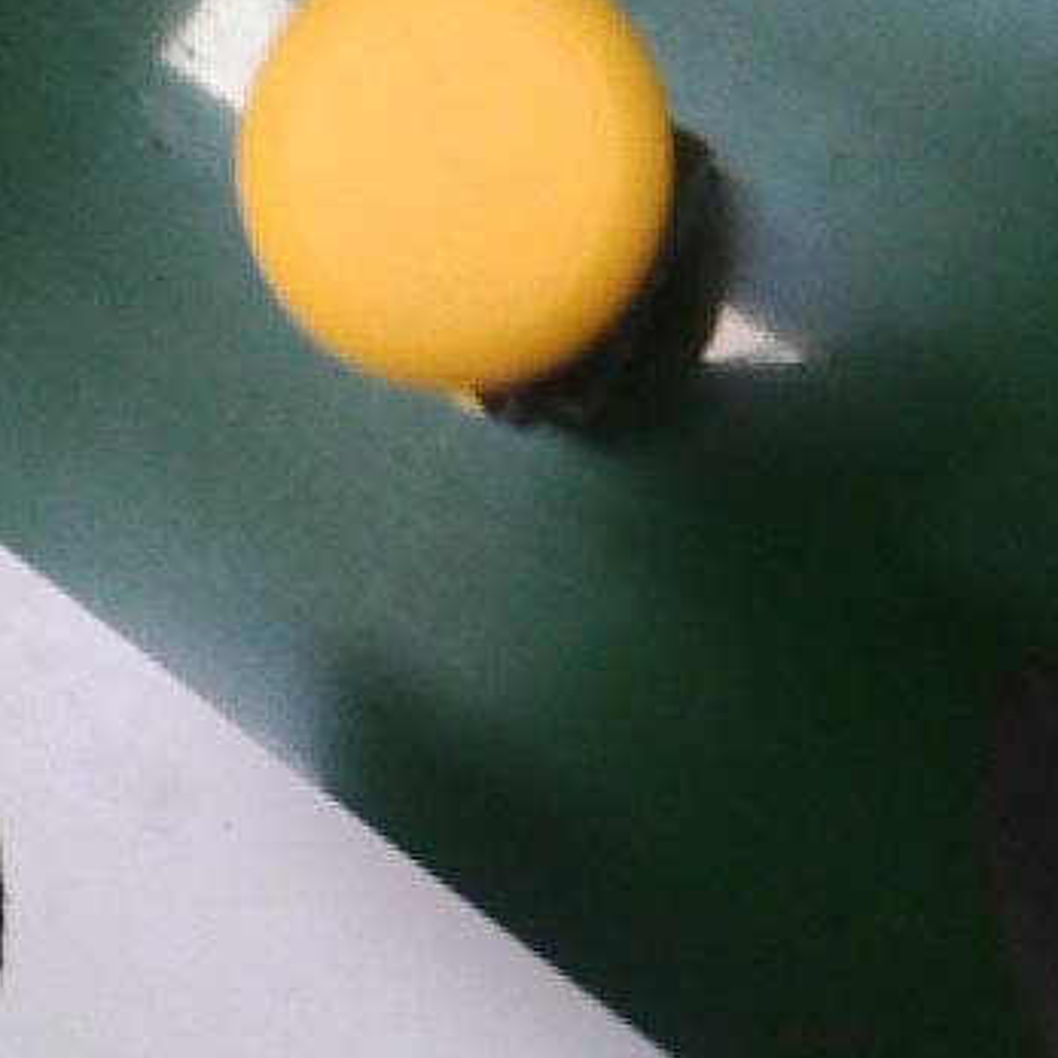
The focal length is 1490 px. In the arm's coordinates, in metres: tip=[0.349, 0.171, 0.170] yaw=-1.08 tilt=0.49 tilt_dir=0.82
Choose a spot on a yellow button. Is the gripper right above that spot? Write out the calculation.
Yellow button: pixel (455, 129)
Spot straight below the gripper: (601, 698)
Gap right in the picture ~ -0.001 m
Gap up in the picture ~ 0.053 m
Picture right, in the arm's axes = (cos(yaw), sin(yaw)) = (cos(-1.08), sin(-1.08)) = (0.471, -0.882)
Picture up, in the arm's axes = (-sin(yaw), cos(yaw)) = (0.882, 0.471)
Move = gap right * picture right + gap up * picture up = -0.001 * (0.471, -0.882) + 0.053 * (0.882, 0.471) = (0.046, 0.026) m
Goal = tip + move = (0.349, 0.171) + (0.046, 0.026) = (0.395, 0.197) m
Distance to move = sqrt(0.046**2 + 0.026**2) = 0.053 m
Lined up (within 0.02 m)? 0.053 >= 0.02, so no
